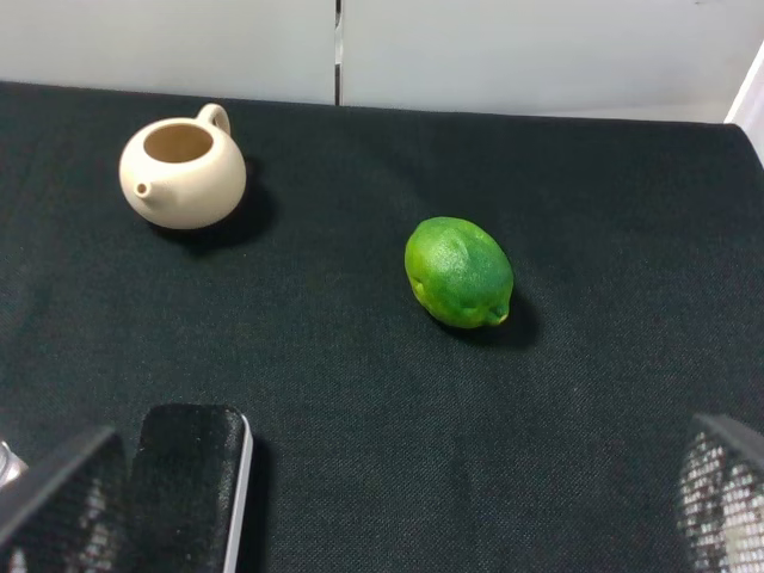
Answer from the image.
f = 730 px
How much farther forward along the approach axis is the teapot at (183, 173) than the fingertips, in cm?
roughly 37.9 cm
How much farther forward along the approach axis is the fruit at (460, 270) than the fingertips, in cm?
roughly 31.6 cm
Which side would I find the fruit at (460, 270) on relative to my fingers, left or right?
right
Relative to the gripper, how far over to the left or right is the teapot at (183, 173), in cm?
12.4 cm to the left
